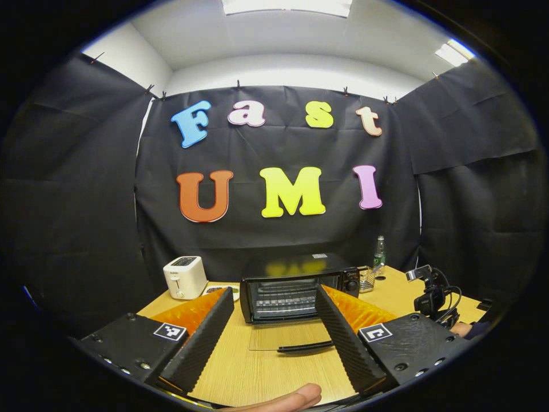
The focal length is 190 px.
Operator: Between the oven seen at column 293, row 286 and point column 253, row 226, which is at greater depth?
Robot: point column 253, row 226
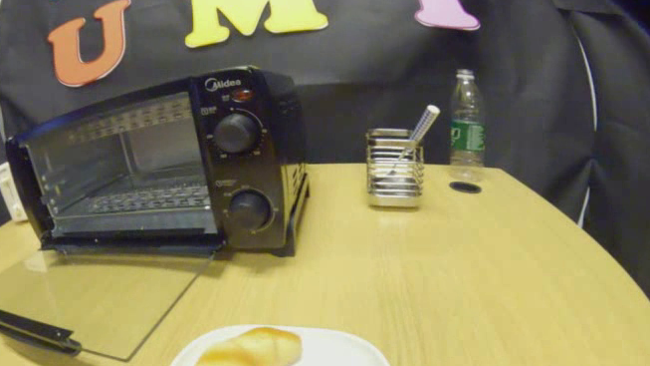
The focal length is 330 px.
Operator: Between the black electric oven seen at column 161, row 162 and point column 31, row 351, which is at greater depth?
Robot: the black electric oven seen at column 161, row 162
